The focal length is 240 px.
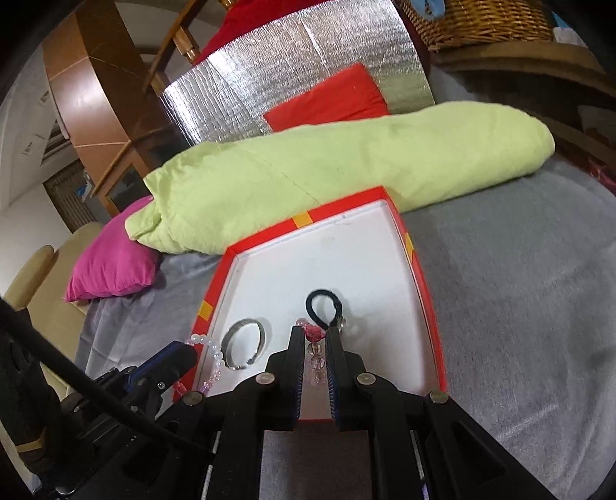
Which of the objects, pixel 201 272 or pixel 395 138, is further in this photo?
pixel 201 272

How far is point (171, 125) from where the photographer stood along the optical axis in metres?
0.757

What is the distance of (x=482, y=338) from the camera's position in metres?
0.144

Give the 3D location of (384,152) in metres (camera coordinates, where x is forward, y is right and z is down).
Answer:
(0.277, 0.096, -0.158)

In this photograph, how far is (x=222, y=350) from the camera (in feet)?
0.822

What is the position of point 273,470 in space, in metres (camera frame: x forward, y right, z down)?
(0.135, -0.030, 0.158)

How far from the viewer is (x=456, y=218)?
24.8 cm

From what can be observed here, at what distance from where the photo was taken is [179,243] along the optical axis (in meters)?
0.427

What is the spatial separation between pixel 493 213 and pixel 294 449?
32.8 centimetres

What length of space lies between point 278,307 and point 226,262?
0.154 m

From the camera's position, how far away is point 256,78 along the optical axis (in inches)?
25.21

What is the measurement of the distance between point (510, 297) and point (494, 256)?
52 millimetres

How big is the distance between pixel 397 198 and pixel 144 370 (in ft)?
1.060

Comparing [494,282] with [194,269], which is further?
[194,269]

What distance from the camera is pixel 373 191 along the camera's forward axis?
29.3cm

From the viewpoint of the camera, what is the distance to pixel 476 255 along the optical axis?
199 millimetres

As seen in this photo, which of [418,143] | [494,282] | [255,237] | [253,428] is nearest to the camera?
[253,428]
